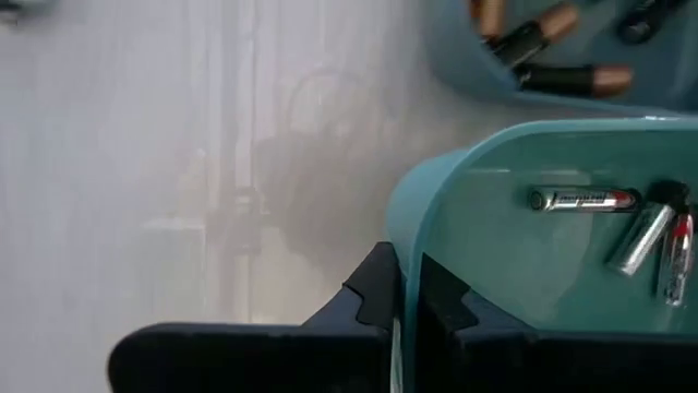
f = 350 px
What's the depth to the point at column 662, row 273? 14.8 cm, roughly.
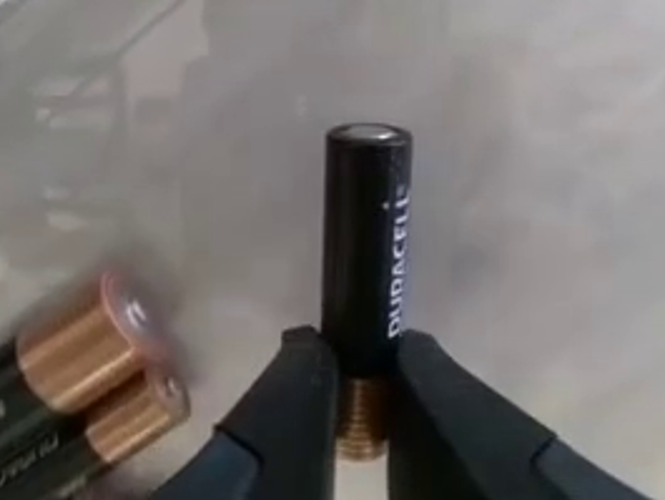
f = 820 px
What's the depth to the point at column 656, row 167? 11.5 cm, roughly.
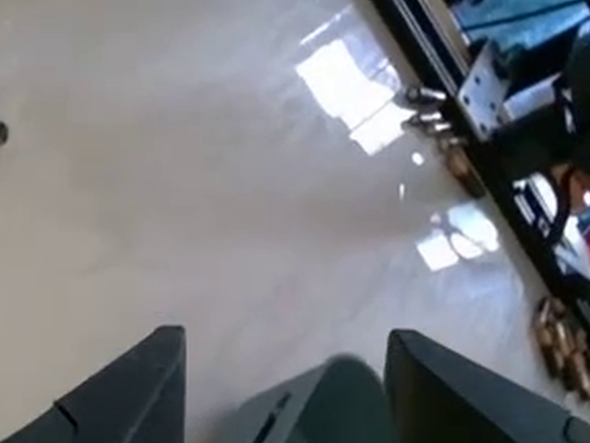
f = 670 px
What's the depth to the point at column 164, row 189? 32.6 cm, roughly.
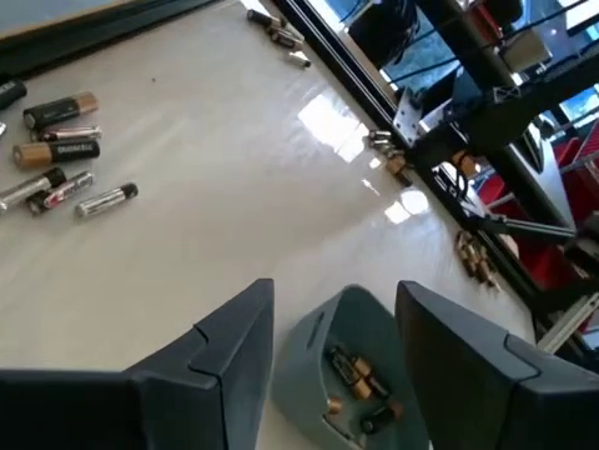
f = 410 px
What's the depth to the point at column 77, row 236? 24.0 cm, roughly.
